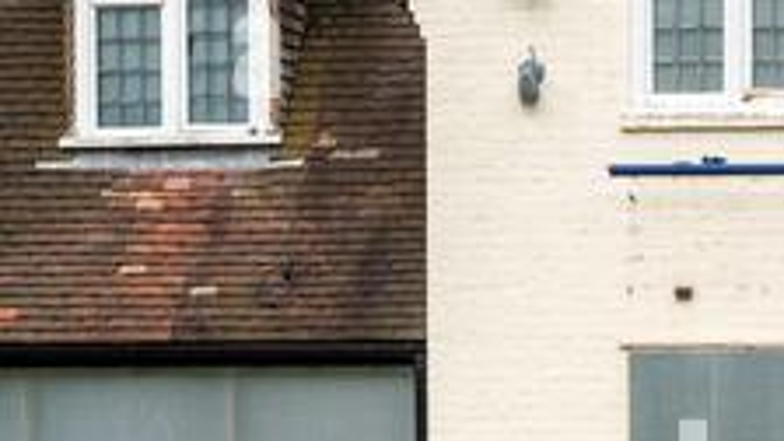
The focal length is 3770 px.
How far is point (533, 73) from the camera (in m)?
22.766
